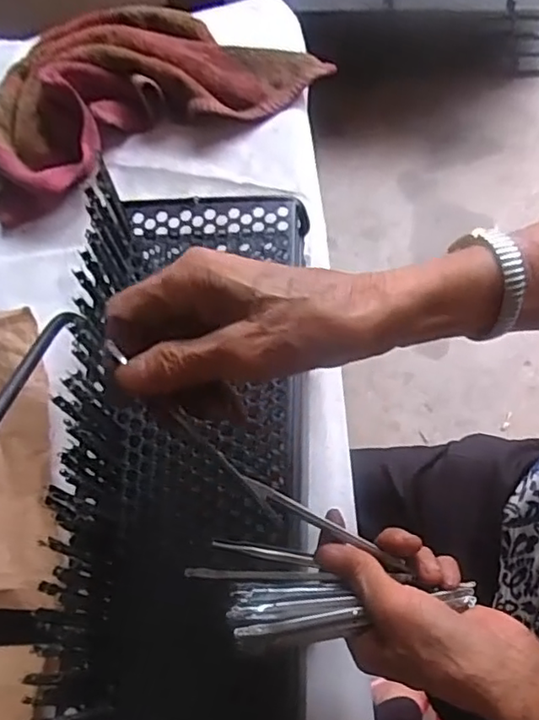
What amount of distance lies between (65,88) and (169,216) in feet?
0.667

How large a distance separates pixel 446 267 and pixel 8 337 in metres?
0.383

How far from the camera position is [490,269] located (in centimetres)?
34.2

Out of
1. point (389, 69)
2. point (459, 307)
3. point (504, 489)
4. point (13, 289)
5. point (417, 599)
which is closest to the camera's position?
point (417, 599)

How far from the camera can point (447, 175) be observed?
1378 mm

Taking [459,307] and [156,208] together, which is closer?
[459,307]

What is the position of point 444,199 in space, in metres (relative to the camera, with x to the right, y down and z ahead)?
(0.390, -0.322, 1.377)

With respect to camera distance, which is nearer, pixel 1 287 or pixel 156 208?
pixel 156 208

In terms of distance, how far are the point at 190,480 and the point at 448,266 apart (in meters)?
0.210

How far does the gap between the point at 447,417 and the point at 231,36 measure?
690 mm

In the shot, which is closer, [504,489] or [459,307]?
[459,307]

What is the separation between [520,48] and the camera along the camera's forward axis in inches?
55.12

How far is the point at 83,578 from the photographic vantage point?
1.243 ft

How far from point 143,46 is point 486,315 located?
453 millimetres

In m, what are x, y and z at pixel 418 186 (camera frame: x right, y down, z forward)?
(0.334, -0.347, 1.389)

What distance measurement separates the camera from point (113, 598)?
0.379 meters

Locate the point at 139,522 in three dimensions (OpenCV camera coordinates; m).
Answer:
(-0.081, 0.110, 0.398)

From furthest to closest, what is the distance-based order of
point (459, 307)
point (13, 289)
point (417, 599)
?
1. point (13, 289)
2. point (459, 307)
3. point (417, 599)

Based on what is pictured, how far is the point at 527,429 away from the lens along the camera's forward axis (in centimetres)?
112.2

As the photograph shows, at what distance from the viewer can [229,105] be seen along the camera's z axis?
0.654 meters

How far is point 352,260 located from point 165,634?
3.538 ft

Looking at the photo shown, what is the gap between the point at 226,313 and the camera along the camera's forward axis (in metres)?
0.308

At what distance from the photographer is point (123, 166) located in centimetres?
64.4
